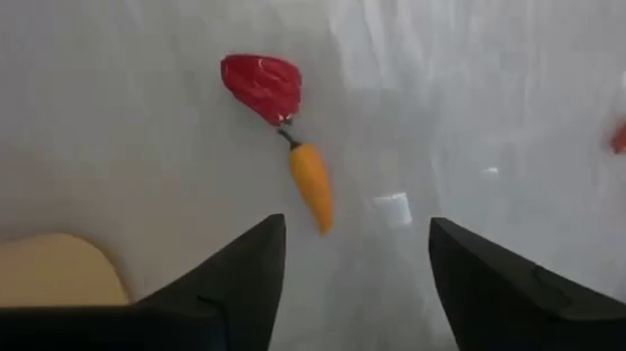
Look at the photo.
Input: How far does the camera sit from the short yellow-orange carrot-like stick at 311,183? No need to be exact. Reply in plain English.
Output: The distance between the lens and the short yellow-orange carrot-like stick at 311,183 is 0.19 meters.
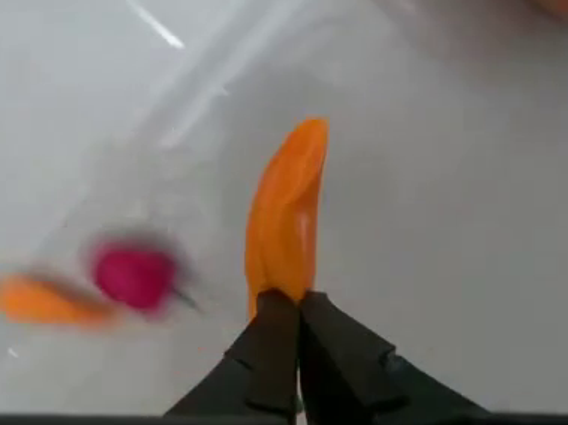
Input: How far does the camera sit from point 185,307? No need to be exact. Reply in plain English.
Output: The distance between the lens and point 185,307 is 0.20 meters.
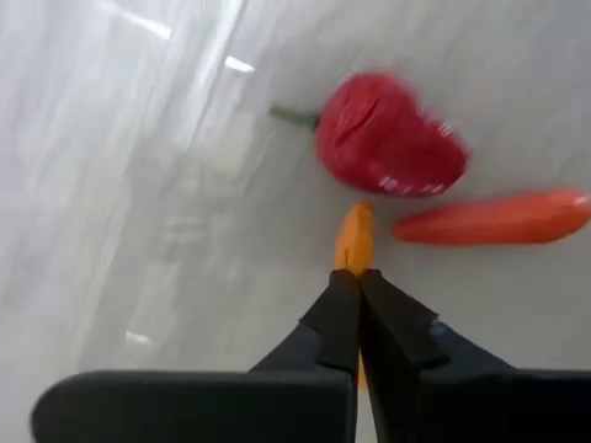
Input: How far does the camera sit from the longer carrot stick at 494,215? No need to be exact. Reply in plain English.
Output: The distance between the lens and the longer carrot stick at 494,215 is 0.11 meters.
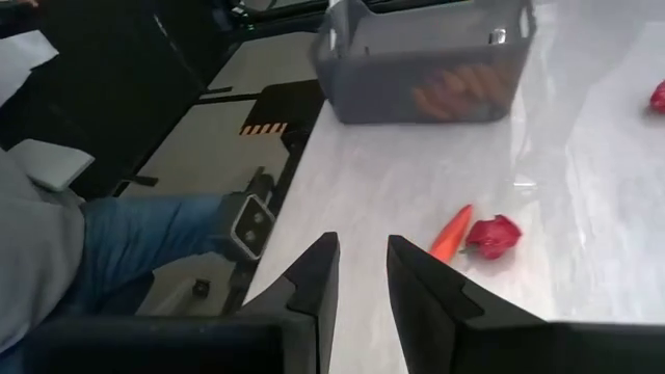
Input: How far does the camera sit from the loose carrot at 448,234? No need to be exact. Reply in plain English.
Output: The distance between the lens and the loose carrot at 448,234 is 0.24 meters.
